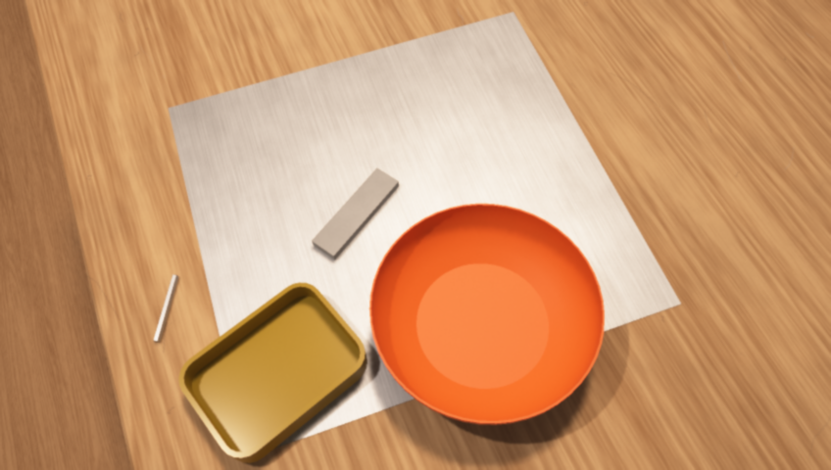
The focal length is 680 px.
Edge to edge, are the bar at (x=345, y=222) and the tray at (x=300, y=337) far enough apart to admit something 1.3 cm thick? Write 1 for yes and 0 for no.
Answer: 1
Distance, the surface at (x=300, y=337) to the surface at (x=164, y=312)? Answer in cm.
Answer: 8.7 cm
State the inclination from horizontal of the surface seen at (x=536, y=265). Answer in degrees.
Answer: 34°
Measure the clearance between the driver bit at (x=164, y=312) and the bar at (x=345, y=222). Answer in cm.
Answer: 8.7 cm
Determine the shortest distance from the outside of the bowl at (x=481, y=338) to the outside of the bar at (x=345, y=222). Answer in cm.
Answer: 4.2 cm
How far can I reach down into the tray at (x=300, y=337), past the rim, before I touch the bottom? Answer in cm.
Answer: 1.5 cm
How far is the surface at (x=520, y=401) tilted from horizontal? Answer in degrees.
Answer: 38°
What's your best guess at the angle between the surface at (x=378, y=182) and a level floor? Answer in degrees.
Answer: 0°
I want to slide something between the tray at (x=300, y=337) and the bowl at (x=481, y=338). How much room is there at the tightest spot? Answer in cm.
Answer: 1.1 cm
